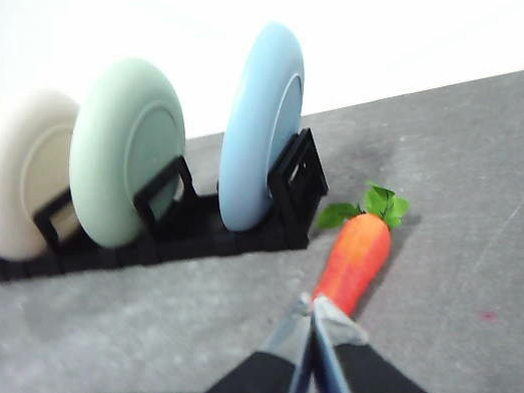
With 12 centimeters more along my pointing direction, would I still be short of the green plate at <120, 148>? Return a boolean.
True

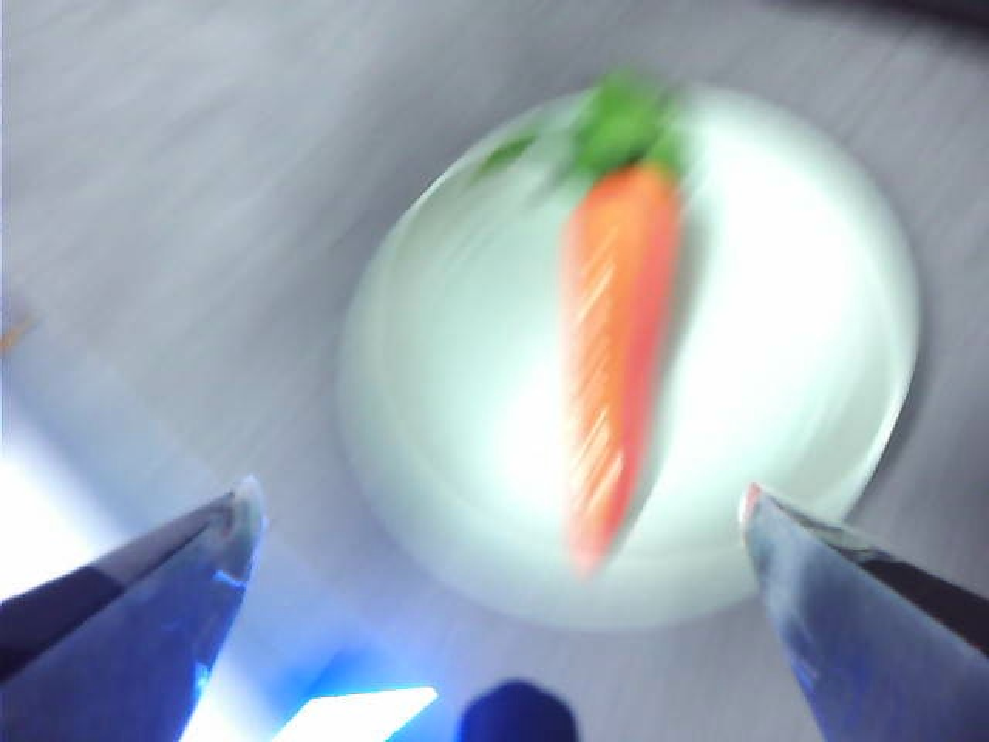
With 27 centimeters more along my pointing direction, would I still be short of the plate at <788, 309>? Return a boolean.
False

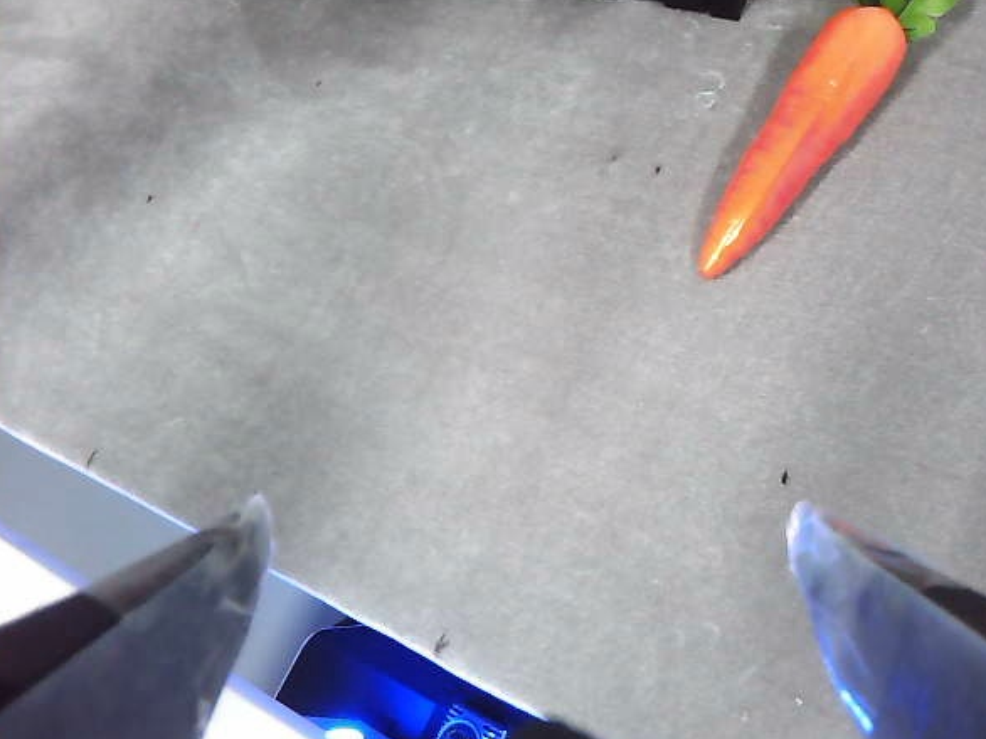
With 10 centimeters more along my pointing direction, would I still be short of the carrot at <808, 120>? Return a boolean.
True

